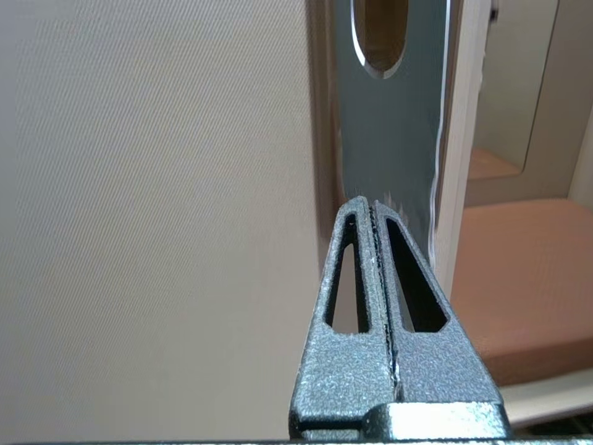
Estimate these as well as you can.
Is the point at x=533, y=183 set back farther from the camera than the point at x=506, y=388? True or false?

true

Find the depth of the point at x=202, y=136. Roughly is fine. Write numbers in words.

twenty-two centimetres

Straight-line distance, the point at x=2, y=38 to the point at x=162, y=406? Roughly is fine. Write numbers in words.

twenty-five centimetres

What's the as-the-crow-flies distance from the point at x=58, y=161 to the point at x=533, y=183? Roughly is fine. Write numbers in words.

one hundred four centimetres

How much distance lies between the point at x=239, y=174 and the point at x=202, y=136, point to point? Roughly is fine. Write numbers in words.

three centimetres

